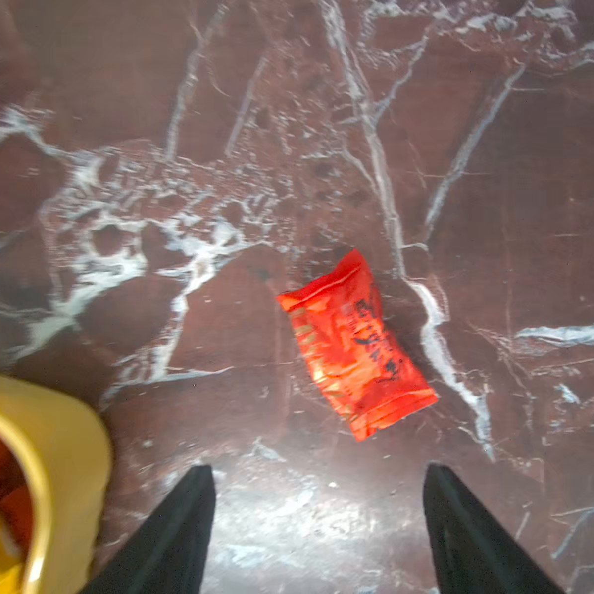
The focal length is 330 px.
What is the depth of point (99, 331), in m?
0.226
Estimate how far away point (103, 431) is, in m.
0.216
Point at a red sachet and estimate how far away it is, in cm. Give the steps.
Position in the image: (367, 376)
Edge pixels: (317, 278), (393, 423)
Size in pixels = sqrt((393 - 317)^2 + (423 - 278)^2) = 164 px
Real size: about 9.1 cm
Depth = focal length * real size / size in pixels = 330 * 9.1 / 164 = 18.3 cm
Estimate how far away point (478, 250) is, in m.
0.212
